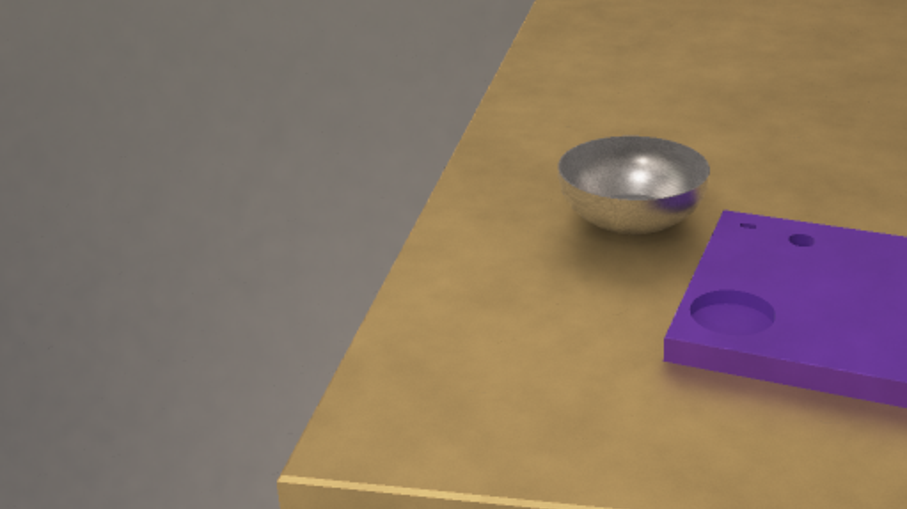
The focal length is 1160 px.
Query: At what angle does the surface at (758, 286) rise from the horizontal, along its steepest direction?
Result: 2 deg
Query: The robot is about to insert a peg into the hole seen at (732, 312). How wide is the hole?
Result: 4.1 cm
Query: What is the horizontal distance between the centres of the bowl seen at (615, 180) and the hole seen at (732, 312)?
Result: 13.1 cm
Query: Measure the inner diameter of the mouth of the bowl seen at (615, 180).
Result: 8.5 cm
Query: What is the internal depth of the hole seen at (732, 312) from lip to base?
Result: 0.8 cm
